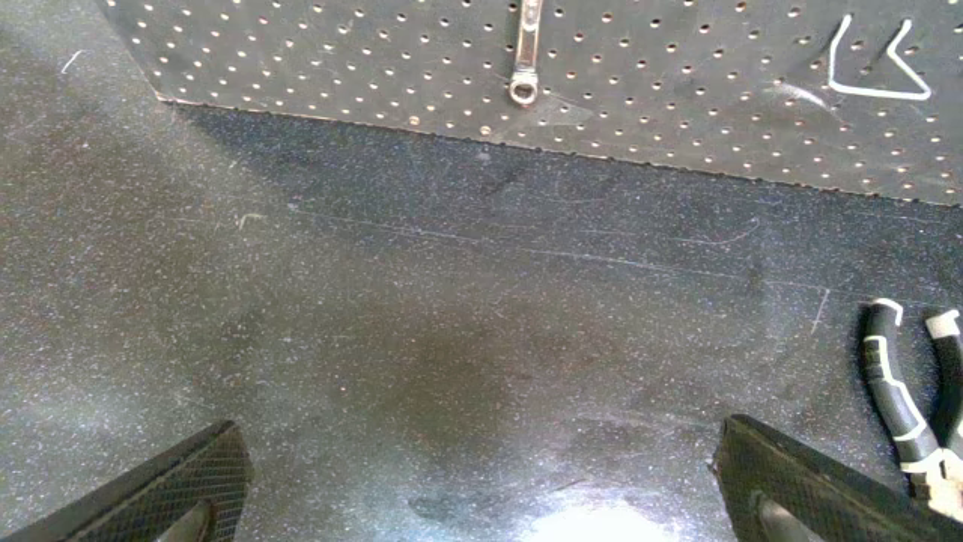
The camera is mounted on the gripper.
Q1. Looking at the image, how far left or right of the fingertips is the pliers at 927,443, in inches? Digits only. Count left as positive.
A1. -9.3

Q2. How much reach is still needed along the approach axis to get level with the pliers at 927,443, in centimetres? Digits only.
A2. 13.7

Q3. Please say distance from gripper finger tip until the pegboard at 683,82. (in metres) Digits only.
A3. 0.274

